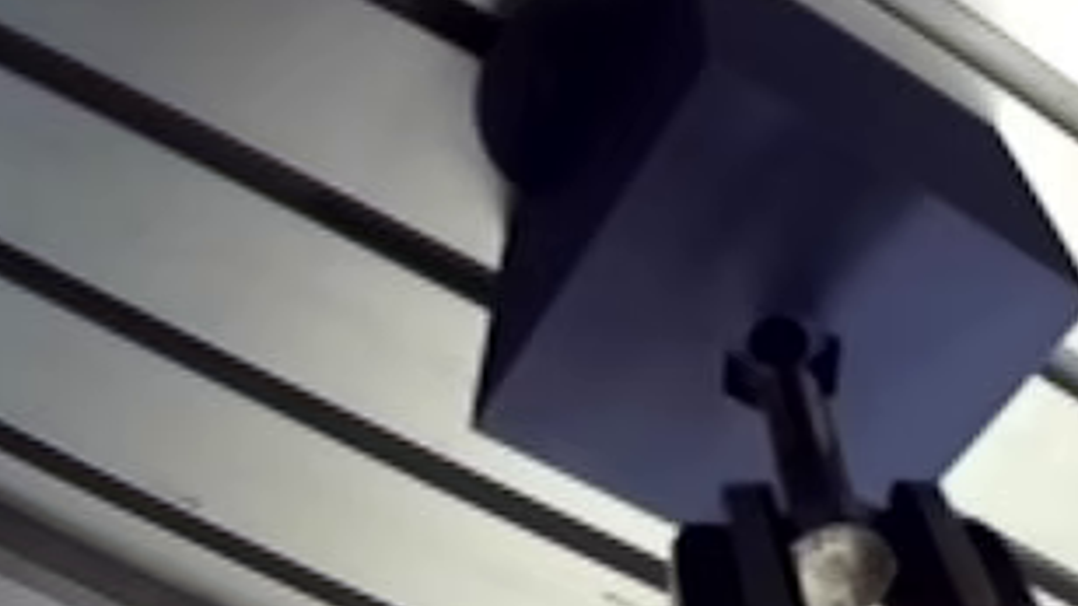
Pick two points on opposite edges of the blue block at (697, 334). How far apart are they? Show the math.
True span ≈ 9.3 cm
Edge pixels: (607, 492), (863, 45)
Apparent span = √((863 - 607)² + (492 - 45)²) = 515 px
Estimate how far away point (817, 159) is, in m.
0.193
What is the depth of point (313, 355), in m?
0.299
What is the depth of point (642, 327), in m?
0.210
